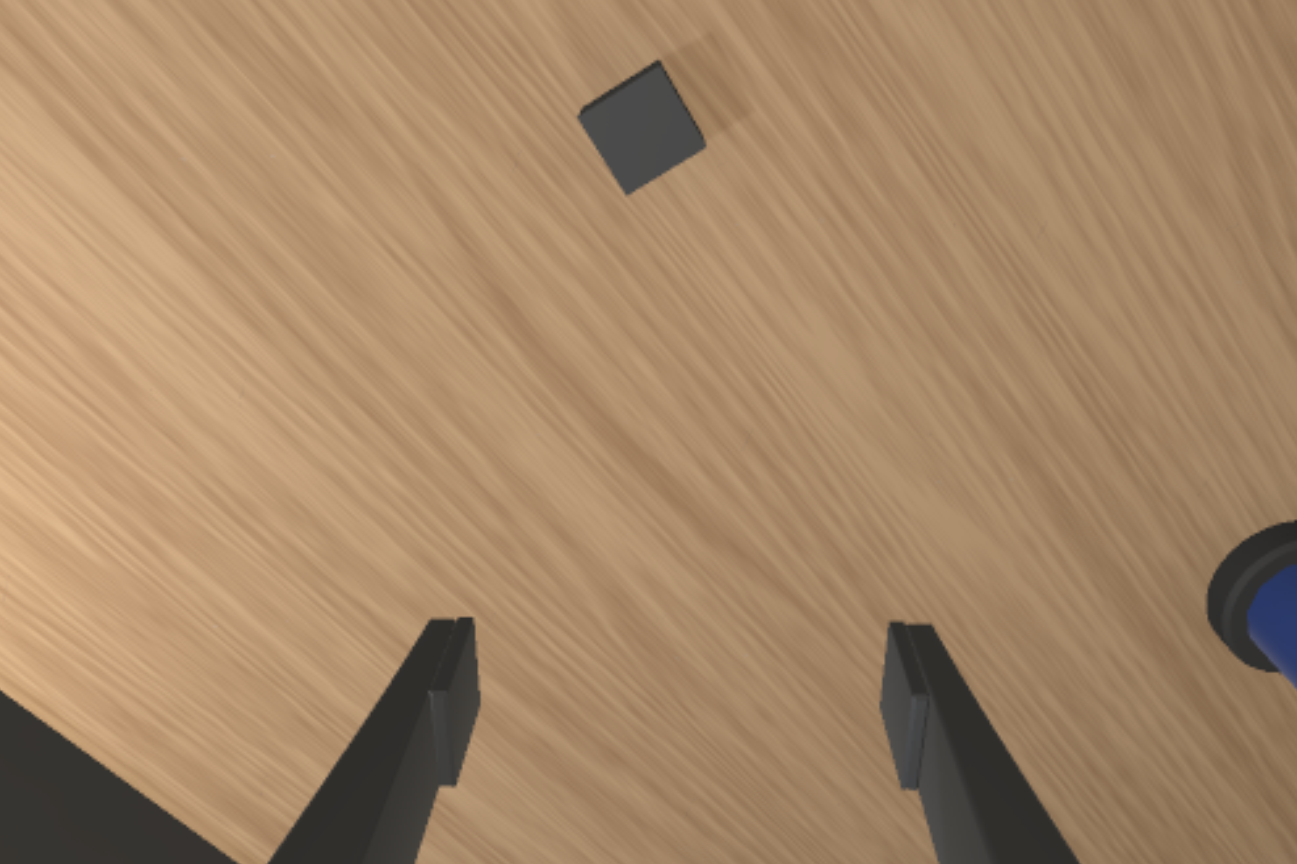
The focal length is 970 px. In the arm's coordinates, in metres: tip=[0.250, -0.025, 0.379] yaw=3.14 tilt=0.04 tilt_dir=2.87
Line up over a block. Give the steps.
Block: at (641, 127)
Going straight down, the gripper lands at: (660, 195)
Error right in the image: about -0.008 m
Error up in the image: about 0.036 m
Image right, in the arm's axes = (cos(yaw), sin(yaw)) = (cos(3.14), sin(3.14)) = (-1.000, 0.002)
Image up, in the arm's axes = (-sin(yaw), cos(yaw)) = (-0.002, -1.000)
Move = error right * image right + error up * image up = -0.008 * (-1.000, 0.002) + 0.036 * (-0.002, -1.000) = (0.008, -0.036) m
New position = tip + move = (0.250, -0.025) + (0.008, -0.036) = (0.258, -0.061) m
Length of the move = sqrt(0.008^2 + (-0.036)^2) = 0.037 m
Lined up already (within 0.02 m)? 0.037 >= 0.02, so no
